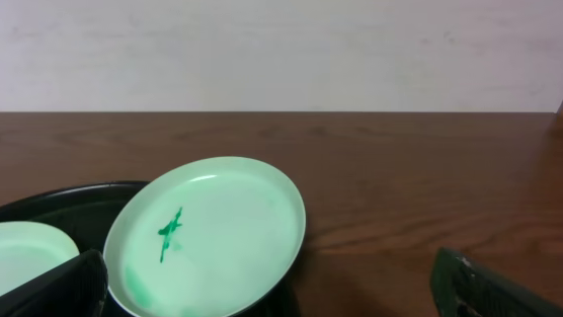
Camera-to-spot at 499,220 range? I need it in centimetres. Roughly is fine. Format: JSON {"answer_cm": 37}
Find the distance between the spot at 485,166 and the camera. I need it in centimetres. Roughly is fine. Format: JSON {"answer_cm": 46}
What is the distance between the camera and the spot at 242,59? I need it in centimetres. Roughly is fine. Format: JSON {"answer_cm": 53}
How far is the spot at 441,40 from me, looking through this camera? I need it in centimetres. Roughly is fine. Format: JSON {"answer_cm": 53}
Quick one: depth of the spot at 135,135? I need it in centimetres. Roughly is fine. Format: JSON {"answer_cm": 51}
